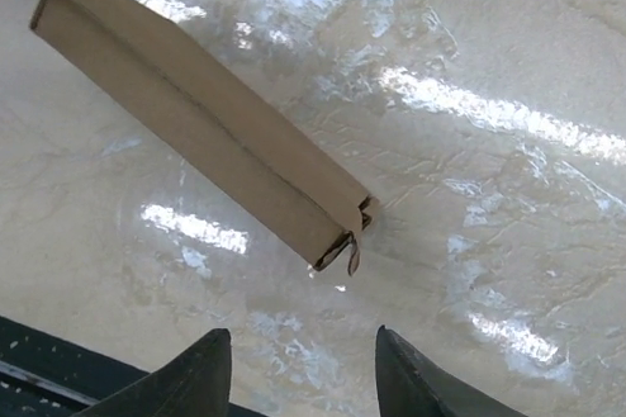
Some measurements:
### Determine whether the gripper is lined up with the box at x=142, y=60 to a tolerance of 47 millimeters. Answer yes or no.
No.

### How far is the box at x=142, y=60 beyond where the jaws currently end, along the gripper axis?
Projected onto the approach axis, the distance from the fingertips to the box at x=142, y=60 comes to 75 millimeters.

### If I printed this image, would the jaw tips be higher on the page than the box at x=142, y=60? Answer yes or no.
No.

